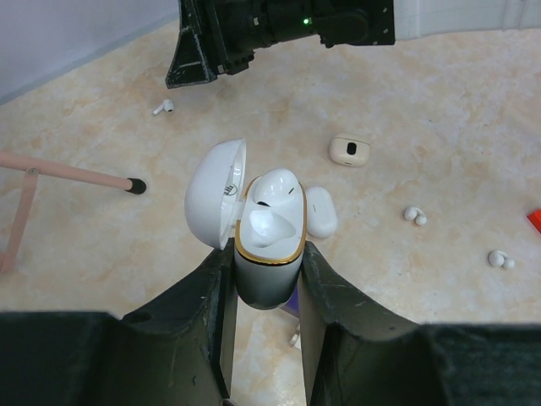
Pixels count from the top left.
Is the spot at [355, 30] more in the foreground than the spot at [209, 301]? No
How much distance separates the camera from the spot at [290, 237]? About 0.116 m
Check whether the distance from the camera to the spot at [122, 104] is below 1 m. Yes
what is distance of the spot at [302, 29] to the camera About 0.381 m
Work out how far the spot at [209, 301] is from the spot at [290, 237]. About 0.039 m
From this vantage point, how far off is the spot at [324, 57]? About 0.582 m
